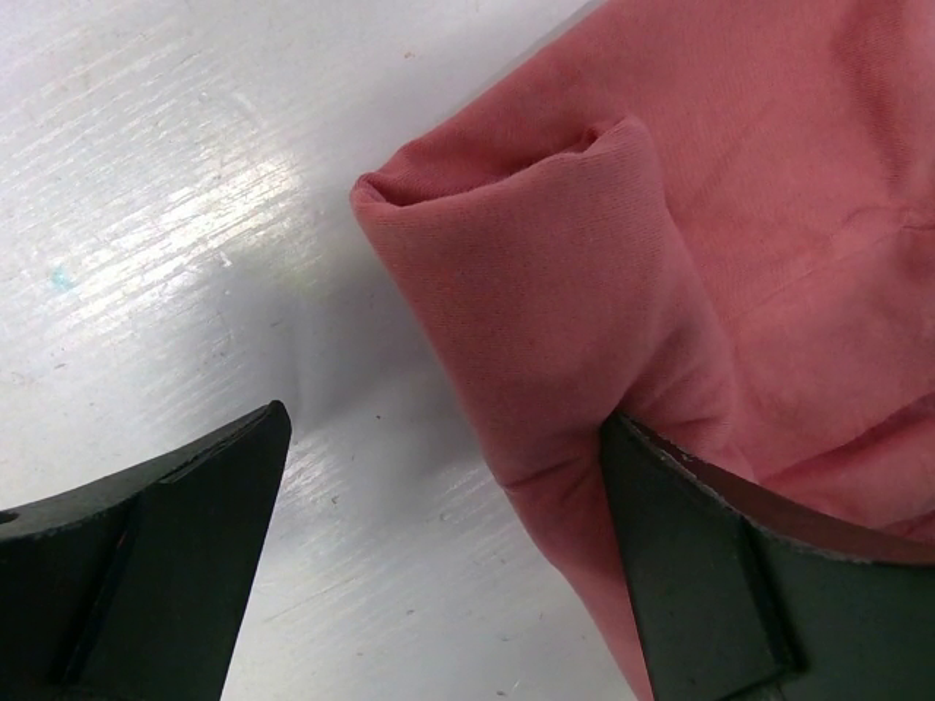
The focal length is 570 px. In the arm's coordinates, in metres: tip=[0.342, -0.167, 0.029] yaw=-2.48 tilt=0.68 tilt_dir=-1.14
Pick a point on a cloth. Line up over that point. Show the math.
Cloth: at (669, 230)
Going straight down, the gripper lands at: (432, 398)
Gap right in the image ≈ 0.052 m
Gap up in the image ≈ 0.050 m
Image right, in the arm's axes = (cos(yaw), sin(yaw)) = (cos(-2.48), sin(-2.48)) = (-0.789, -0.614)
Image up, in the arm's axes = (-sin(yaw), cos(yaw)) = (0.614, -0.789)
Move = gap right * image right + gap up * image up = 0.052 * (-0.789, -0.614) + 0.050 * (0.614, -0.789) = (-0.010, -0.071) m
New position = tip + move = (0.342, -0.167) + (-0.010, -0.071) = (0.332, -0.238) m
Length of the move = sqrt((-0.010)^2 + (-0.071)^2) = 0.072 m
Lined up already (within 0.02 m)? 0.072 >= 0.02, so no
